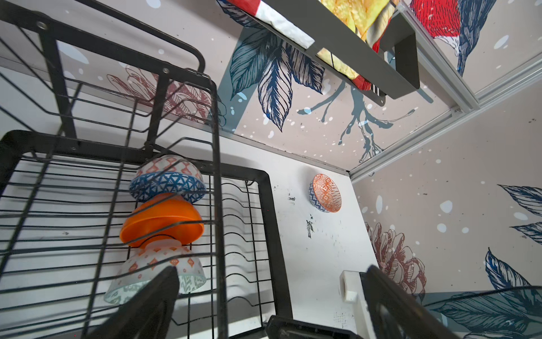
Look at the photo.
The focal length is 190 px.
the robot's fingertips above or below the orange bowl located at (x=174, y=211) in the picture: below
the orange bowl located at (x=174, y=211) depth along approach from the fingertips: 0.153 metres
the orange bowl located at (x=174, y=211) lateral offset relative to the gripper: left 0.132 metres
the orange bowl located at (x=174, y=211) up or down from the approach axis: down
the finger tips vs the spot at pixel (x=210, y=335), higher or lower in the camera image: higher
